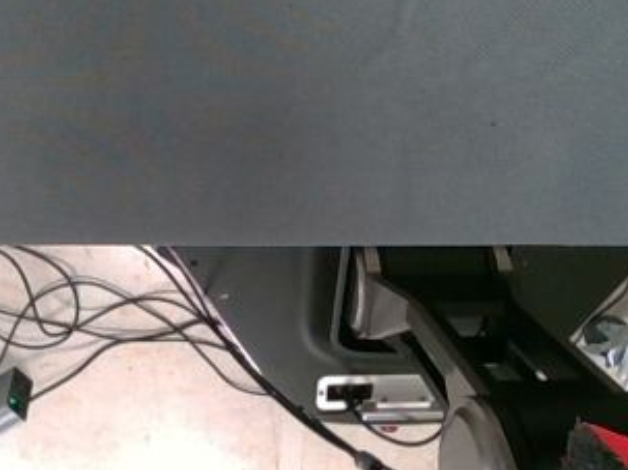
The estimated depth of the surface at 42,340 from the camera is 135.9 cm.
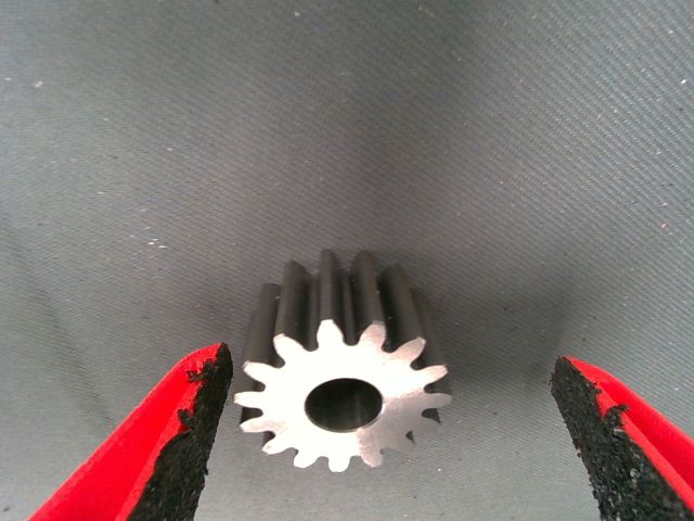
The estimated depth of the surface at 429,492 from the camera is 14.4 cm.
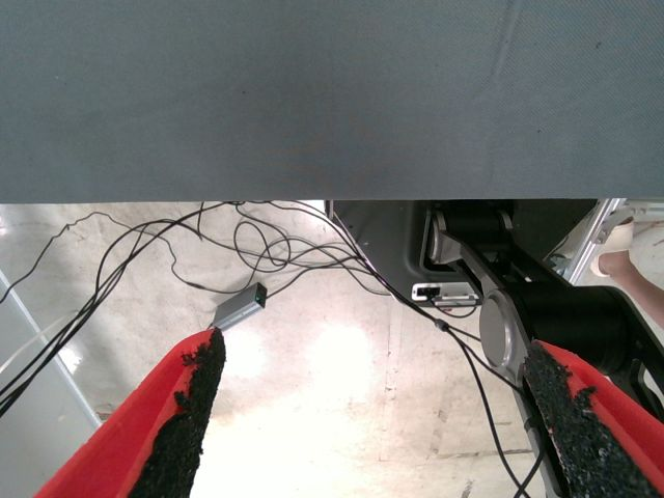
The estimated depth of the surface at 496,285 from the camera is 63.7 cm.
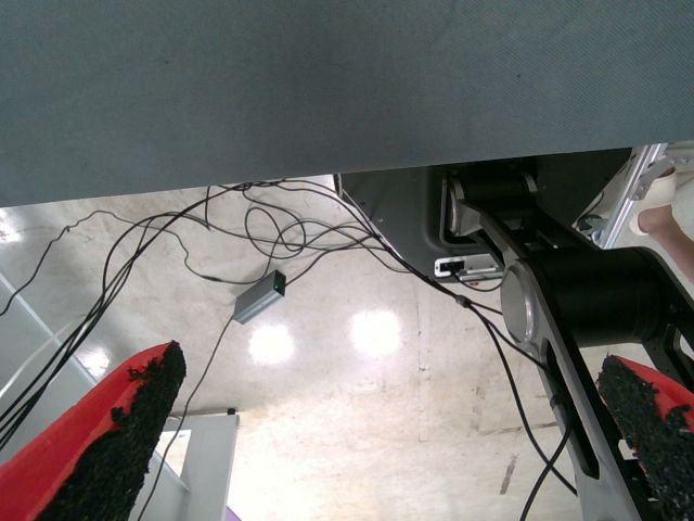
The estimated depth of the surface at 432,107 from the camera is 19.9 cm.
